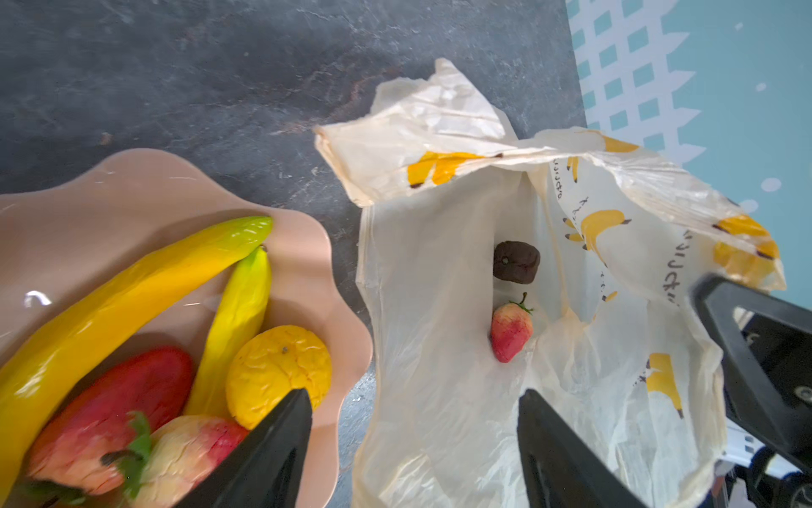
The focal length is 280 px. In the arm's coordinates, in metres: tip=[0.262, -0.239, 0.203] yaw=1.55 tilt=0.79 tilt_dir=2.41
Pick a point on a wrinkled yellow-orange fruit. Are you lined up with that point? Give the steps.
Wrinkled yellow-orange fruit: at (280, 373)
Going straight down, the gripper lands at: (307, 338)
Offset right in the image ≈ -0.021 m
Offset up in the image ≈ -0.014 m
Image right, in the arm's axes = (cos(yaw), sin(yaw)) = (cos(1.55), sin(1.55)) = (0.021, 1.000)
Image up, in the arm's axes = (-sin(yaw), cos(yaw)) = (-1.000, 0.021)
Move = offset right × image right + offset up × image up = -0.021 × (0.021, 1.000) + (-0.014) × (-1.000, 0.021) = (0.014, -0.021) m
Target = tip + move = (0.262, -0.239) + (0.014, -0.021) = (0.276, -0.260) m
Distance to move = √(0.014² + (-0.021)²) = 0.025 m
Lined up (within 0.02 m)? 0.025 ≥ 0.02, so no
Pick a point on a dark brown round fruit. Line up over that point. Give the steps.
Dark brown round fruit: at (517, 262)
Going straight down, the gripper lands at: (307, 338)
Offset right in the image ≈ 0.271 m
Offset up in the image ≈ 0.058 m
Image right, in the arm's axes = (cos(yaw), sin(yaw)) = (cos(1.55), sin(1.55)) = (0.021, 1.000)
Image up, in the arm's axes = (-sin(yaw), cos(yaw)) = (-1.000, 0.021)
Move = offset right × image right + offset up × image up = 0.271 × (0.021, 1.000) + 0.058 × (-1.000, 0.021) = (-0.052, 0.272) m
Target = tip + move = (0.262, -0.239) + (-0.052, 0.272) = (0.210, 0.033) m
Distance to move = √((-0.052)² + 0.272²) = 0.277 m
Lined up before the move (within 0.02 m)? 0.277 ≥ 0.02, so no
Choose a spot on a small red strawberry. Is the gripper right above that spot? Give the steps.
Small red strawberry: at (511, 327)
Going straight down, the gripper lands at: (307, 338)
Offset right in the image ≈ 0.254 m
Offset up in the image ≈ -0.020 m (measured in the arm's xy plane; from this camera angle, the point appears above the landing spot)
Image right, in the arm's axes = (cos(yaw), sin(yaw)) = (cos(1.55), sin(1.55)) = (0.021, 1.000)
Image up, in the arm's axes = (-sin(yaw), cos(yaw)) = (-1.000, 0.021)
Move = offset right × image right + offset up × image up = 0.254 × (0.021, 1.000) + (-0.020) × (-1.000, 0.021) = (0.025, 0.254) m
Target = tip + move = (0.262, -0.239) + (0.025, 0.254) = (0.287, 0.015) m
Distance to move = √(0.025² + 0.254²) = 0.255 m
Lined up (within 0.02 m)? 0.255 ≥ 0.02, so no
